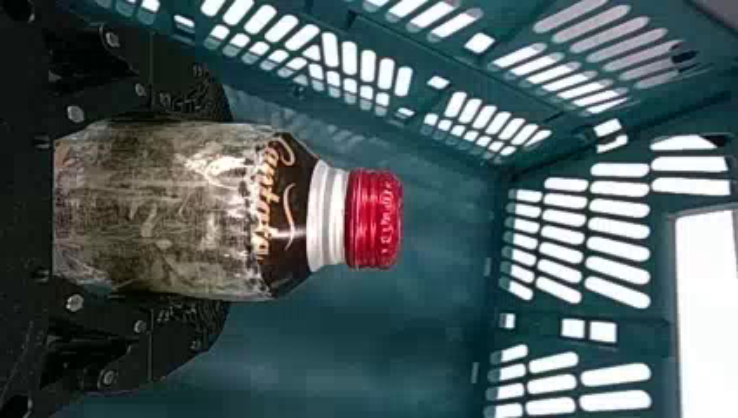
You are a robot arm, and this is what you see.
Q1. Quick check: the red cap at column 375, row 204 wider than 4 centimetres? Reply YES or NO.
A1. NO.

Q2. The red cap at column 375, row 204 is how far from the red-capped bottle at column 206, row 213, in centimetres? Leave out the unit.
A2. 6.3

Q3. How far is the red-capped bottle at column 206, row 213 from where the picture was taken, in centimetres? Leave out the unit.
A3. 13.8

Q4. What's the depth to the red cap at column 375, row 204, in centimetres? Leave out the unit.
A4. 14.8

